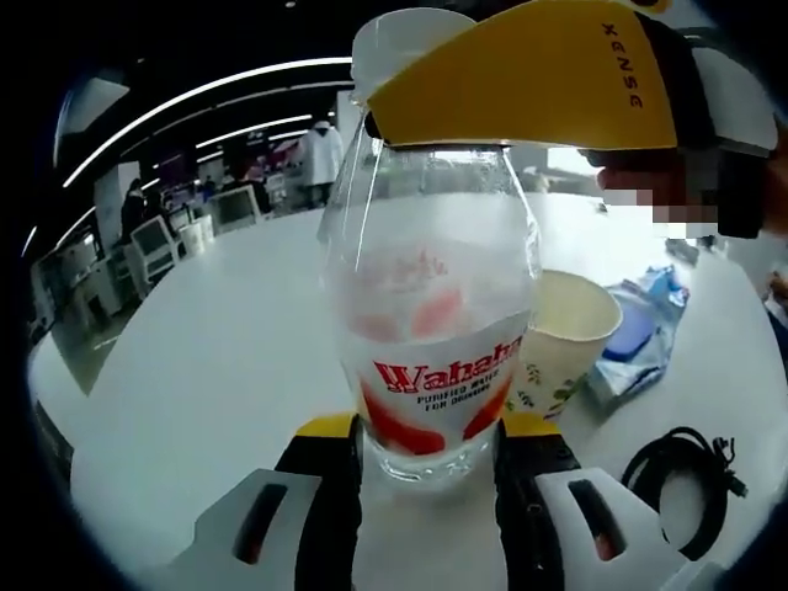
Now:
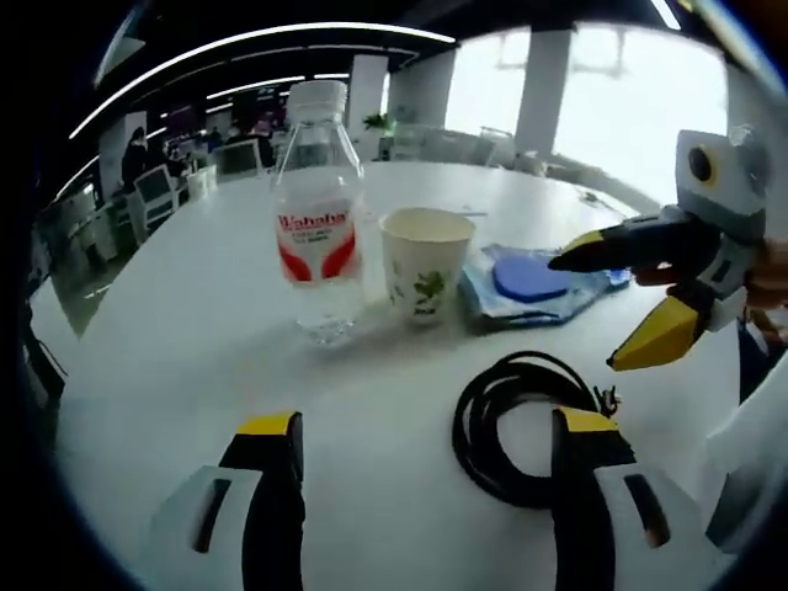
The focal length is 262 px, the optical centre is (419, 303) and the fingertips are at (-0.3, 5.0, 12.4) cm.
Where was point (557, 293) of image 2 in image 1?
[647, 339]
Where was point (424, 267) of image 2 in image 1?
[574, 371]
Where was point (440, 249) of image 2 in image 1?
[600, 346]
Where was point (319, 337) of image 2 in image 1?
[415, 473]
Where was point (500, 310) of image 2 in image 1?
[620, 383]
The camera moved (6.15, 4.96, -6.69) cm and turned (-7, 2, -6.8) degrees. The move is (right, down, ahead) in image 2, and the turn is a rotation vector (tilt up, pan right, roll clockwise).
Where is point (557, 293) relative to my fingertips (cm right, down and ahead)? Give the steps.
Match in image 1: (647, 339)
Lens distortion: too large to triangulate
Depth by eye ~ 26.3 cm
Right of the camera ~ 15.3 cm
Down from the camera ~ -1.1 cm
From the fingertips = (right, down, depth) - fingertips = (15.3, -1.1, 26.3) - (-0.3, 5.0, 12.4) = (15.6, -6.1, 13.9) cm
Would the fingertips close on that exact spot? no
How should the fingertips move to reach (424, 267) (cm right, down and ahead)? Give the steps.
Match in image 1: (574, 371)
Lens distortion: too large to triangulate
Depth by eye ~ 17.4 cm
Right of the camera = (x - centre x) * depth / focal length = (424 - 419) * 17.4 / 262 = 0.3 cm
Down from the camera = (y - centre y) * depth / focal length = (267 - 303) * 17.4 / 262 = -2.4 cm
From the fingertips = (right, down, depth) - fingertips = (0.3, -2.4, 17.4) - (-0.3, 5.0, 12.4) = (0.6, -7.4, 5.0) cm
Would the fingertips close on that exact spot? no
